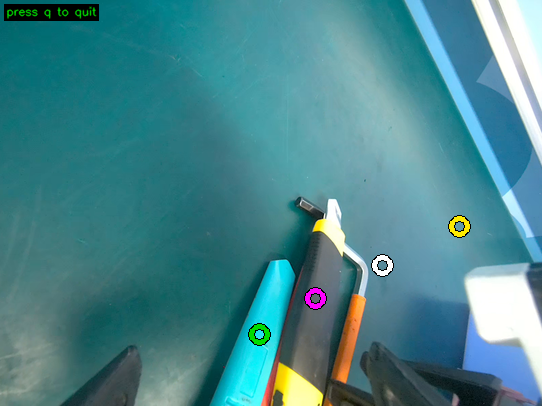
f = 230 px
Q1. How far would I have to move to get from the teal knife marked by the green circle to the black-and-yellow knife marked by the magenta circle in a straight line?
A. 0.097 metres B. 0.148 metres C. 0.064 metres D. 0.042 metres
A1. D

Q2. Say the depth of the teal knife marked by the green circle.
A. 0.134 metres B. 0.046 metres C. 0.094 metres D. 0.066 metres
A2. A

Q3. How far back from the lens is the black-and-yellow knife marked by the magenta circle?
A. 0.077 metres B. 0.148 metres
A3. B

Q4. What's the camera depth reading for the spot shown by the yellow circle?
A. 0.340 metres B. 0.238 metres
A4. A

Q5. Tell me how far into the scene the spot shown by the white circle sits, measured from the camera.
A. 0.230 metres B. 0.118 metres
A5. A

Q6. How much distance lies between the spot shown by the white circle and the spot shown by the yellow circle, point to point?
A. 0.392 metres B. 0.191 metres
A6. B

